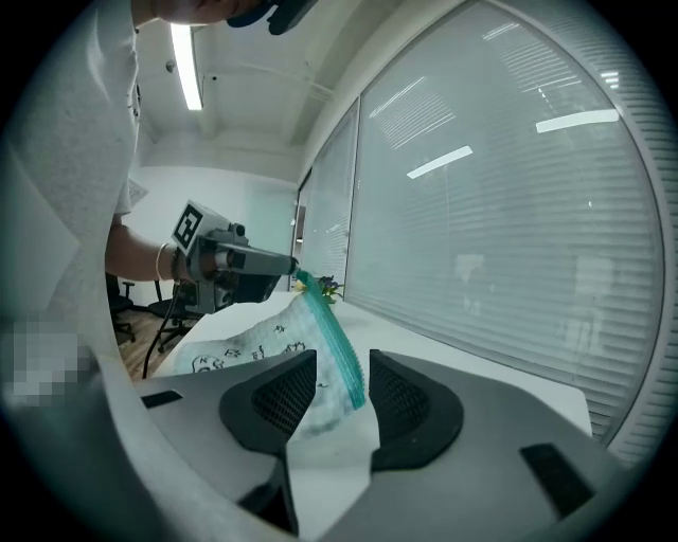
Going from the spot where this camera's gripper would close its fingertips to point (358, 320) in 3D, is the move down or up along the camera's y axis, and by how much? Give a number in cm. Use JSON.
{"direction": "down", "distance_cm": 11.4}

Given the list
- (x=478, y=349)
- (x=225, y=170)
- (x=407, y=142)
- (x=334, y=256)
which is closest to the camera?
(x=478, y=349)

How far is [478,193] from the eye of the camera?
1.041 feet

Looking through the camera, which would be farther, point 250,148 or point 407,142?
point 250,148

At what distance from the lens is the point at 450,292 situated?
39.6 cm

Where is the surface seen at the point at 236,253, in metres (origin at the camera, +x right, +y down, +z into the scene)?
(-0.117, -0.022, 0.164)

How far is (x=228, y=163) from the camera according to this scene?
6.739ft

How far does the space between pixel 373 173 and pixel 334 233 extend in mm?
455

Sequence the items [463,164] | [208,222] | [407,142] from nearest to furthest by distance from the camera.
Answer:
[208,222] → [463,164] → [407,142]

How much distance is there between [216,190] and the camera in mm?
2017

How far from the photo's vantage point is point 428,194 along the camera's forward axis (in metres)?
0.46

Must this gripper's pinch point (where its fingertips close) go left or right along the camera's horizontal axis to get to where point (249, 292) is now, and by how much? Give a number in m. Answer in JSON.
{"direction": "left", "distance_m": 0.136}

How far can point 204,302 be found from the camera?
0.617 ft

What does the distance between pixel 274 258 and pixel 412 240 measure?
483 millimetres

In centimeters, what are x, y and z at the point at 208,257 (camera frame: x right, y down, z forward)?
(-17.0, -2.0, 17.3)

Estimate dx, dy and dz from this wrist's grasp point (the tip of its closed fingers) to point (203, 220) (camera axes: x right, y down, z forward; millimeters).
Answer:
(-166, -120, 58)

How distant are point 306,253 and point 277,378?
1608mm

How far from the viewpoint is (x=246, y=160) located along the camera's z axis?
7.159 ft

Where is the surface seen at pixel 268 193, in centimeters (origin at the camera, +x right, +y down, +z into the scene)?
(-118.3, -133.1, 239.0)

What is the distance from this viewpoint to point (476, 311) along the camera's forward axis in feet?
1.07

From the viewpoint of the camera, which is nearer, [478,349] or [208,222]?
[208,222]

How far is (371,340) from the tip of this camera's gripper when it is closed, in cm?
31.9

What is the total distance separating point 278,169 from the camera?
7.970 feet

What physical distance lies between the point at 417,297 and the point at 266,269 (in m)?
0.47

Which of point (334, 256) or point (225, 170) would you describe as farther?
point (225, 170)

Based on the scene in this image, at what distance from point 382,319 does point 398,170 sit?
0.59 m

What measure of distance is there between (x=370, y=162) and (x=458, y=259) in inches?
26.96
